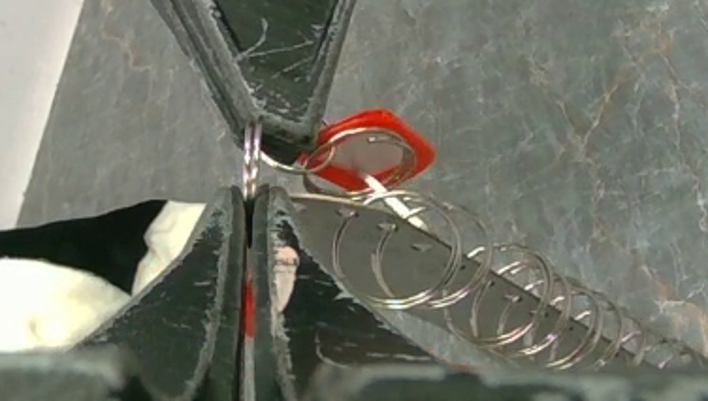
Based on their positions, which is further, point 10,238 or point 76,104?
point 76,104

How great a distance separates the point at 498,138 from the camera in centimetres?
54.0

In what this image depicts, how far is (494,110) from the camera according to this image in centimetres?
55.2

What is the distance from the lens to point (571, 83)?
1.725ft

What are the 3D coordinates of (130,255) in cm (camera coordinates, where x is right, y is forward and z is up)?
(-17.3, 62.1, -4.2)

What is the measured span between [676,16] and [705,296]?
6.85 inches

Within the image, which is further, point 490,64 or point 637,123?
point 490,64

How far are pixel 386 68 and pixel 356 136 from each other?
0.47 m

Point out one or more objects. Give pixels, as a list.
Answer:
- red key (368, 149)
- keyring (479, 290)

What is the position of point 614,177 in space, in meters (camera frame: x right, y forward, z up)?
(0.147, 0.484, 0.014)

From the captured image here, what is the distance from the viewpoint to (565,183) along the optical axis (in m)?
0.50

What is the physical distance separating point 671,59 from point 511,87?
0.10 metres

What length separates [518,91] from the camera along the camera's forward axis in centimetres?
54.6

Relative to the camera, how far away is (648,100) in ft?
1.61

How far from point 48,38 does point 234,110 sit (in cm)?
90.2

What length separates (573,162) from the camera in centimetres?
50.2

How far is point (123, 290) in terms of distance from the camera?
606 millimetres

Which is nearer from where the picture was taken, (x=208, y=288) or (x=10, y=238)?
(x=208, y=288)
